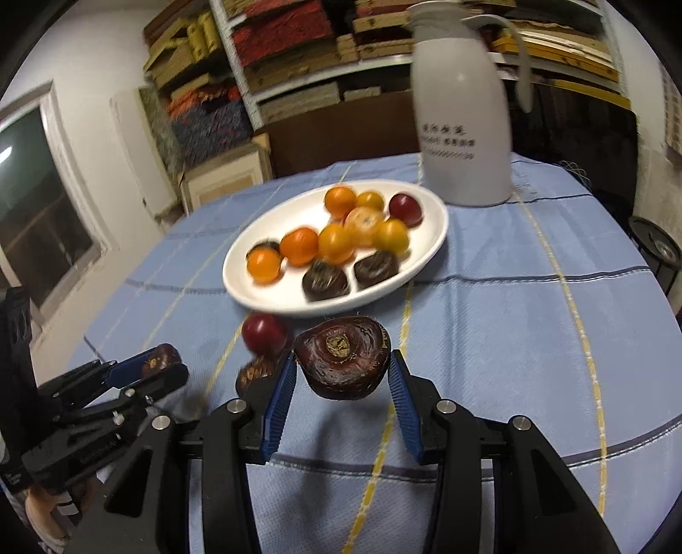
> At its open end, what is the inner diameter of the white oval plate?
25 centimeters.
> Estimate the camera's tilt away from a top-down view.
52°.
